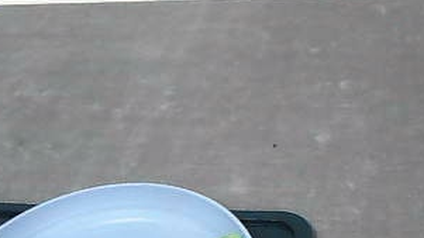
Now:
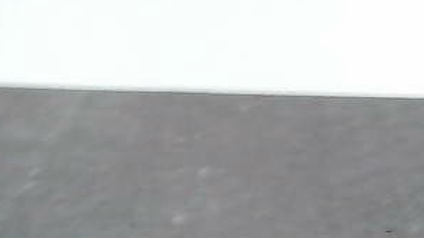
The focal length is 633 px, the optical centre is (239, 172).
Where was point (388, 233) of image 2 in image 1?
out of view
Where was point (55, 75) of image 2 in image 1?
out of view
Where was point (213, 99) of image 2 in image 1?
[347, 1]
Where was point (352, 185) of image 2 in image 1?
out of view
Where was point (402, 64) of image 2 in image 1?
out of view
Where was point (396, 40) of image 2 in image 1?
out of view
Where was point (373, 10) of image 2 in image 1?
out of view
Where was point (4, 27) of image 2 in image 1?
out of view
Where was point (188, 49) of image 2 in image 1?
out of view
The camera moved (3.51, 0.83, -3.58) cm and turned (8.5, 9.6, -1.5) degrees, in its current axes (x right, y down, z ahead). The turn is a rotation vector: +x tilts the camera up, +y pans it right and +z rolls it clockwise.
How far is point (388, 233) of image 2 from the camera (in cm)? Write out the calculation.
Same point in image 1: out of view, so can't triangulate
Depth by eye ≈ 55.3 cm
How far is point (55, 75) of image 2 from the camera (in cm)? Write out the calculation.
Same point in image 1: out of view, so can't triangulate
Depth by eye ≈ 79.1 cm
